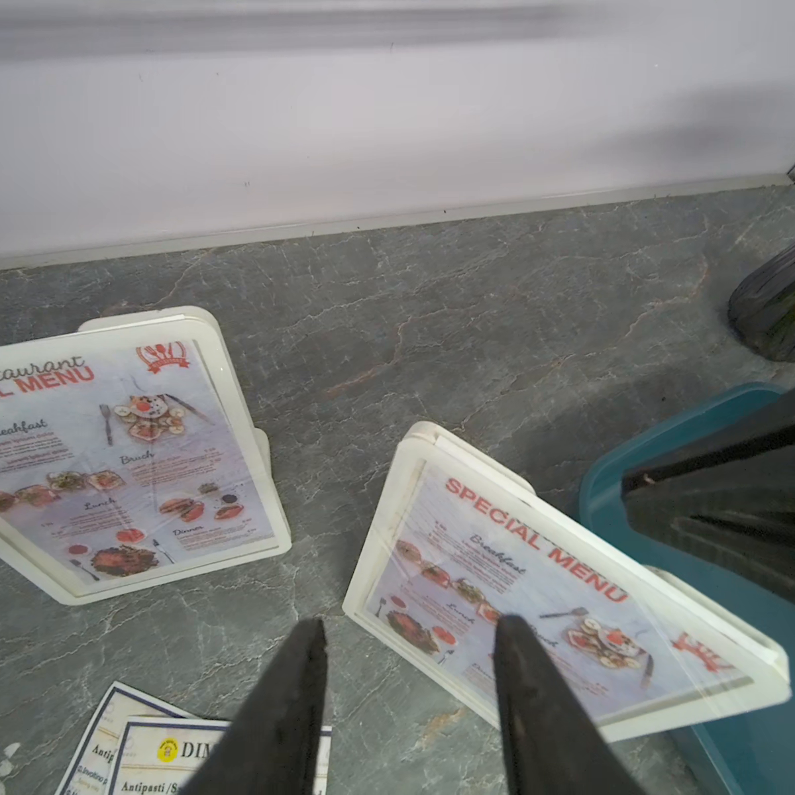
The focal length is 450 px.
the white menu holder at <472, 553> distance from fingertips (cm):
12.1
sideways move to the SPECIAL MENU sheet at <88, 442> (cm; positive means right):
-16.5
the SPECIAL MENU sheet at <88, 442> forward distance from tips along the gripper's axis (cm):
13.7
